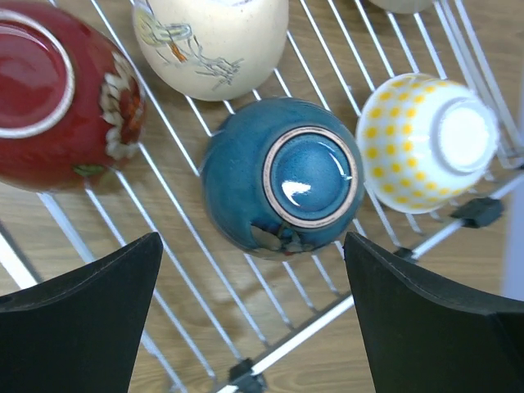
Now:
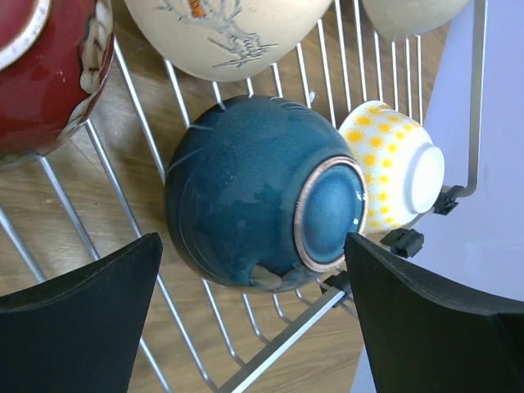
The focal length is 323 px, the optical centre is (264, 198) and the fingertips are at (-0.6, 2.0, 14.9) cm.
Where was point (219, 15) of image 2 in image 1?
[193, 55]
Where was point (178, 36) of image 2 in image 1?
[181, 77]
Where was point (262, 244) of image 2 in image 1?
[248, 207]
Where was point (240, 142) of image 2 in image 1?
[228, 137]
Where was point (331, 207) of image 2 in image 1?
[308, 172]
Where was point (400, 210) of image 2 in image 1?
[438, 173]
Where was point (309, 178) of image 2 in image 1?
[271, 149]
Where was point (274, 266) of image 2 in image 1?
[263, 224]
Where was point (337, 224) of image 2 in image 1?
[321, 186]
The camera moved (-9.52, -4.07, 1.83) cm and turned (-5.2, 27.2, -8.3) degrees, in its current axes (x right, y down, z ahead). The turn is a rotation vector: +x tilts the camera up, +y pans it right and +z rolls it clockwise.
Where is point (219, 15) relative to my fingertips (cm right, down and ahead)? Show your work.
Match in image 1: (193, 55)
Lens distortion: small
Without the rotation = (193, 55) rotated by (5.2, -27.2, 8.3) degrees = (22, -50)
Shift in x = 22 − 219 = -197 px
Pixels from centre = 22 − 264 = -242 px
Depth = (focal length × move right − pixels from centre × move ahead) / shift = (323 × (-9.52) − (-242) × 1.83) / (-197) = (-3074.96 − (-442.86)) / (-197) = -2632.1 / (-197) = 13.4 cm
Right of the camera = (x − centre x) × depth / focal length = (219 − 264) × 13.4 / 323 = -1.9 cm
Down from the camera = (y − centre y) × depth / focal length = (15 − 198) × 13.4 / 323 = -7.6 cm
From the fingertips = (right, down, depth) − fingertips = (-1.9, -7.6, 13.4) − (-0.6, 2.0, 14.9) = (-1.3, -9.6, -1.5) cm
If I closed now, would that point be between the fingertips? no
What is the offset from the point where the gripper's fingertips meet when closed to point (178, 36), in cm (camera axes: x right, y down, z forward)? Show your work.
Match in image 1: (181, 77)
Lens distortion: small
Without the rotation = (181, 77) rotated by (5.2, -27.2, 8.3) degrees = (-2, -27)
Shift in x = -2 − 178 = -180 px
Pixels from centre = -2 − 264 = -266 px
Depth = (focal length × move right − pixels from centre × move ahead) / shift = (323 × (-9.52) − (-266) × 1.83) / (-180) = (-3074.96 − (-486.78)) / (-180) = -2588.18 / (-180) = 14.4 cm
Right of the camera = (x − centre x) × depth / focal length = (178 − 264) × 14.4 / 323 = -3.8 cm
Down from the camera = (y − centre y) × depth / focal length = (36 − 198) × 14.4 / 323 = -7.2 cm
From the fingertips = (right, down, depth) − fingertips = (-3.8, -7.2, 14.4) − (-0.6, 2.0, 14.9) = (-3.2, -9.2, -0.5) cm
If I closed now, would that point be between the fingertips? no
